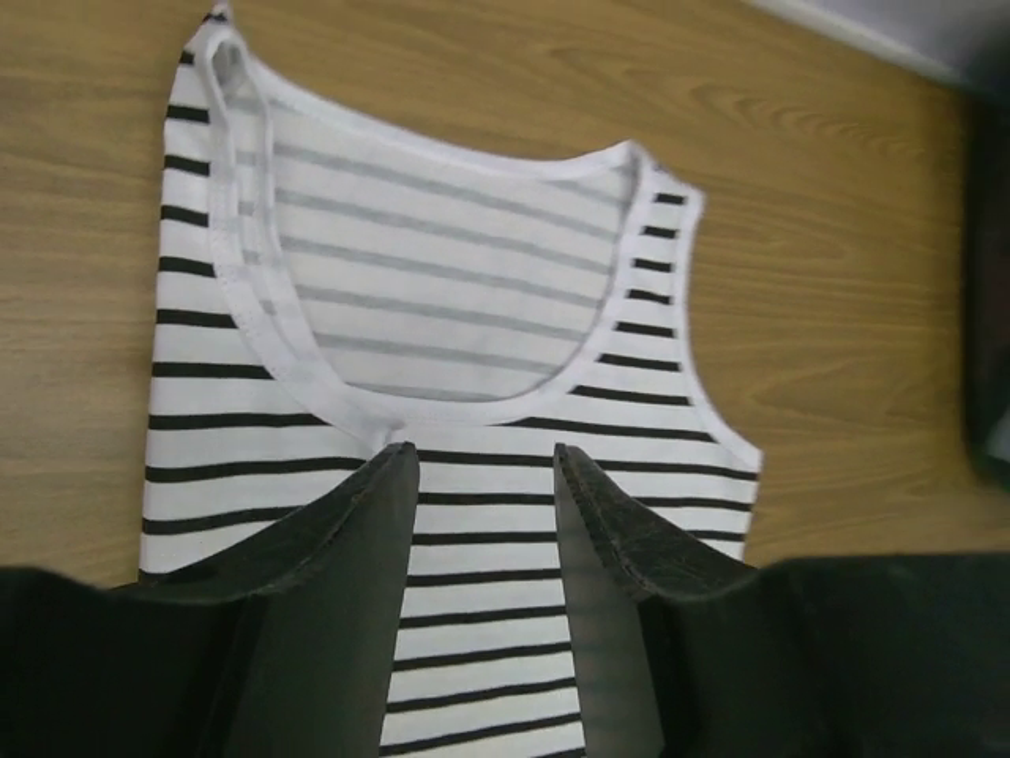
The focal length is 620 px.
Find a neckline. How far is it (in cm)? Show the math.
Position in the image: (366, 414)
Edge pixels: (210, 211), (615, 328)
Apparent size = √((615 - 210)² + (328 - 211)²) = 422 px
Real size ≈ 19.0 cm
Depth = focal length × real size / apparent size = 620 × 19.0 / 422 = 27.9 cm
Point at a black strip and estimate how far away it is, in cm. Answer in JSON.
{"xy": [553, 722], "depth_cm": 30.5}
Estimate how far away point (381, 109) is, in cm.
26.2
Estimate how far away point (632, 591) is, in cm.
6.1
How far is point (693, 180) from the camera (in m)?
0.343
